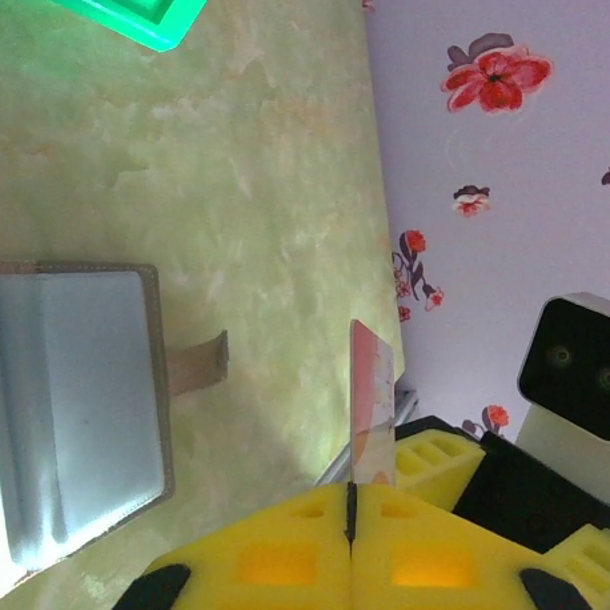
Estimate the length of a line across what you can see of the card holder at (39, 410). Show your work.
Actual span ~ 10.0 cm
Edges: (47, 264), (47, 566)
Apparent span = 566 - 264 = 302 px
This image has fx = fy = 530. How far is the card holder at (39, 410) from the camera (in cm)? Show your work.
Depth = focal length * actual span / apparent span = 530 * 10.0 / 302 = 17.5 cm
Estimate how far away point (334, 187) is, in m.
0.462
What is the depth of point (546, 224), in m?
0.604
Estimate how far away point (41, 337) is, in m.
0.171
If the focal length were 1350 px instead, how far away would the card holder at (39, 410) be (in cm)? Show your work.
Depth = focal length * actual span / apparent span = 1350 * 10.0 / 302 = 44.7 cm
